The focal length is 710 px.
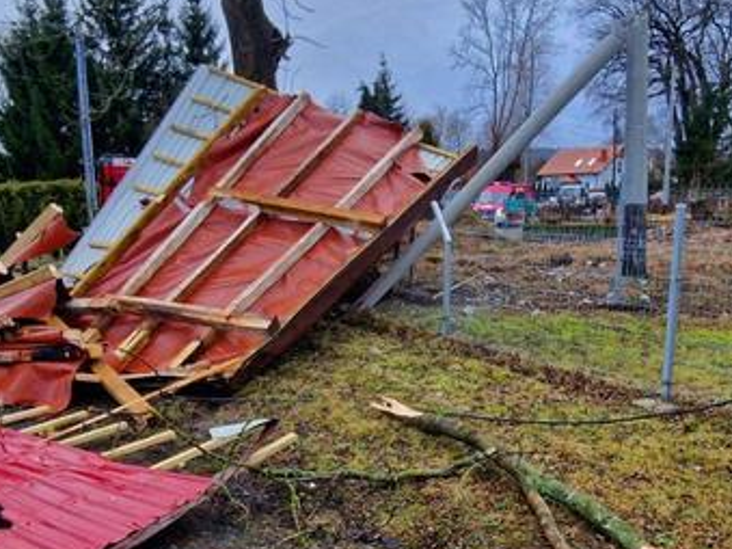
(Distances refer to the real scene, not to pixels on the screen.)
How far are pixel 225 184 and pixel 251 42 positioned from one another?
18.0ft

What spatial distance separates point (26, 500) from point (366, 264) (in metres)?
3.58

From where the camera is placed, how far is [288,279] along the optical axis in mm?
6191

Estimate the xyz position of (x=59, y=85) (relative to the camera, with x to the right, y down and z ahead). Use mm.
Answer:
(-10419, -6380, 25255)

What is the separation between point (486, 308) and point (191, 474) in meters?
4.89

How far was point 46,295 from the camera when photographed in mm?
6263

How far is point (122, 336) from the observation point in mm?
6255

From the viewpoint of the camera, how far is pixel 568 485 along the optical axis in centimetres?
344

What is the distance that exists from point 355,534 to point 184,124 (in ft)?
21.1

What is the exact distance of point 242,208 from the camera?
22.9 feet

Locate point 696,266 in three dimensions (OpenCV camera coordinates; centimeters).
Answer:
(474, -10, 1007)

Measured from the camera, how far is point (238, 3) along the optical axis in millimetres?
11668

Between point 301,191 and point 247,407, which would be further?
point 301,191

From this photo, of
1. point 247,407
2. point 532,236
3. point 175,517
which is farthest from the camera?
point 532,236

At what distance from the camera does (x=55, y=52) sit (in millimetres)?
26072

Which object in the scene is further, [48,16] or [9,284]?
[48,16]

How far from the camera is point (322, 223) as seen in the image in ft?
21.6

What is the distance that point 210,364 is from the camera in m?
5.67

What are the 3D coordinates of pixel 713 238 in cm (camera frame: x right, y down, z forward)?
(677, -68, 1368)

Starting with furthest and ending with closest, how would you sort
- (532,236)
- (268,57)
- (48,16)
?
(48,16) > (532,236) > (268,57)

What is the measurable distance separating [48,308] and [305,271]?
2232 millimetres

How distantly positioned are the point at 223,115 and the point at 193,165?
108 centimetres
